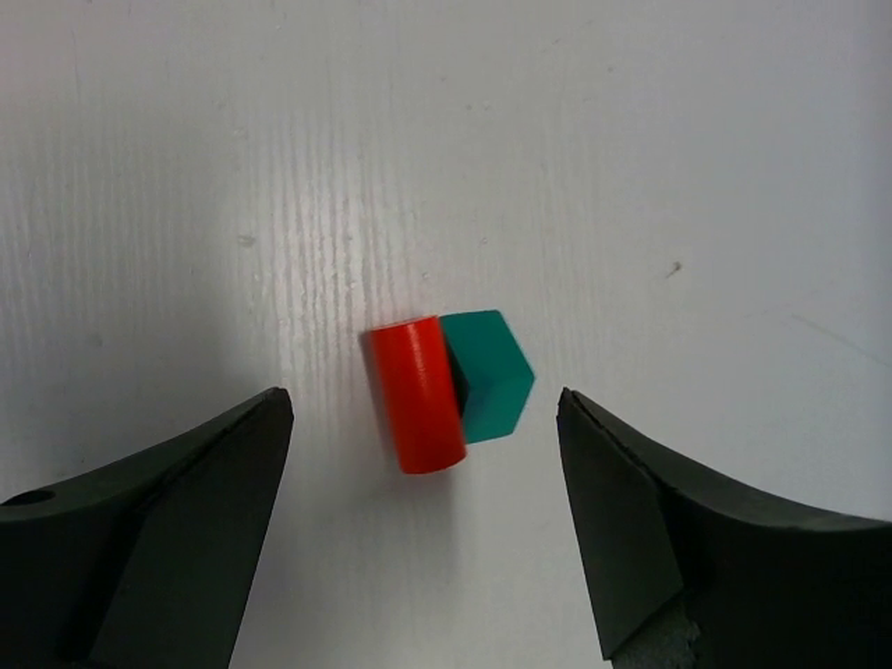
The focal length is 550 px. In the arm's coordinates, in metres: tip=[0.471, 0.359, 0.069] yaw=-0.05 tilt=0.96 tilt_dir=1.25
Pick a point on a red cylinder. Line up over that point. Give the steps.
Red cylinder: at (416, 395)
Spot straight below the gripper: (393, 395)
Offset right in the image: about 0.007 m
Offset up in the image: about 0.000 m
Image right, in the arm's axes = (cos(yaw), sin(yaw)) = (cos(-0.05), sin(-0.05)) = (0.999, -0.050)
Image up, in the arm's axes = (-sin(yaw), cos(yaw)) = (0.050, 0.999)
Move = offset right * image right + offset up * image up = 0.007 * (0.999, -0.050) + 0.000 * (0.050, 0.999) = (0.007, 0.000) m
Target = tip + move = (0.471, 0.359) + (0.007, 0.000) = (0.478, 0.359) m
Length of the move = sqrt(0.007^2 + 0.000^2) = 0.007 m
Lined up before the move (within 0.02 m)? 0.007 < 0.02, so yes
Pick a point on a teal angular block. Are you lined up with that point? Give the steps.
Teal angular block: at (491, 374)
Spot straight below the gripper: (393, 395)
Offset right in the image: about 0.034 m
Offset up in the image: about 0.007 m
Image right, in the arm's axes = (cos(yaw), sin(yaw)) = (cos(-0.05), sin(-0.05)) = (0.999, -0.050)
Image up, in the arm's axes = (-sin(yaw), cos(yaw)) = (0.050, 0.999)
Move = offset right * image right + offset up * image up = 0.034 * (0.999, -0.050) + 0.007 * (0.050, 0.999) = (0.034, 0.005) m
Target = tip + move = (0.471, 0.359) + (0.034, 0.005) = (0.505, 0.364) m
Length of the move = sqrt(0.034^2 + 0.005^2) = 0.034 m
Lined up (within 0.02 m)? 0.034 >= 0.02, so no
